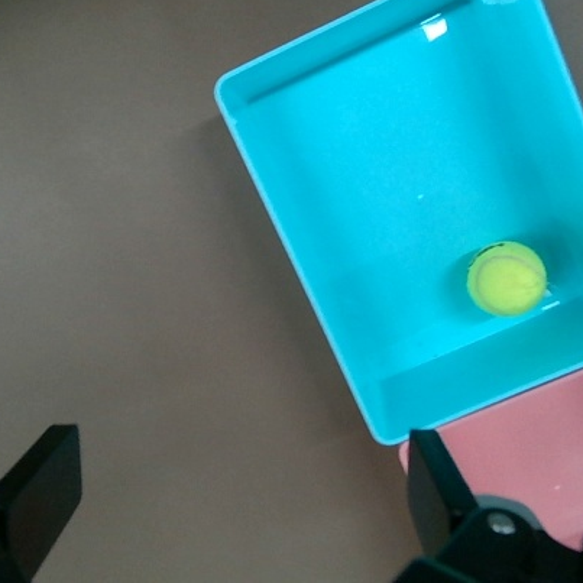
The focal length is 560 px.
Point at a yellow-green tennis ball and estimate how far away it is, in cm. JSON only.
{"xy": [505, 271], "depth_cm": 47.1}
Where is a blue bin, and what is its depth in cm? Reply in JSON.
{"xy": [413, 135], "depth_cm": 51.2}
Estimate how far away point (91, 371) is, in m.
0.556
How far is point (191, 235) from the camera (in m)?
0.532
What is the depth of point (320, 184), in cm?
52.2
